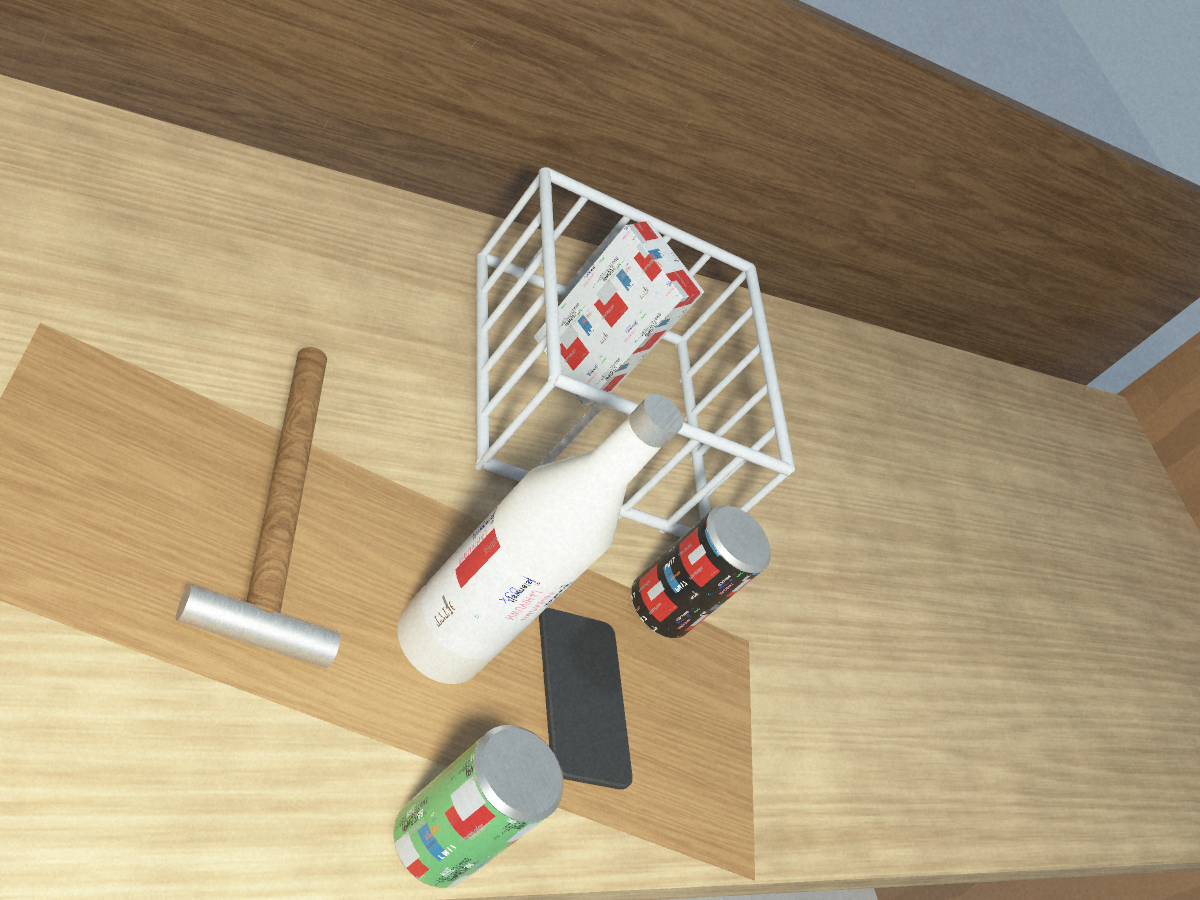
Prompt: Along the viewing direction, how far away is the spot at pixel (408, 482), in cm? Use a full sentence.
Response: The spot at pixel (408, 482) appears at a camera distance of 112.0 cm.

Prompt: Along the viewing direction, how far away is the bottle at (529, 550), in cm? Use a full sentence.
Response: The bottle at (529, 550) appears at a camera distance of 90.8 cm.

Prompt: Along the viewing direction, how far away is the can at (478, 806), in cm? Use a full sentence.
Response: The can at (478, 806) appears at a camera distance of 84.4 cm.

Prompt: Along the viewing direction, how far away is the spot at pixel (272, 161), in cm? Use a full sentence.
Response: The spot at pixel (272, 161) appears at a camera distance of 126.0 cm.

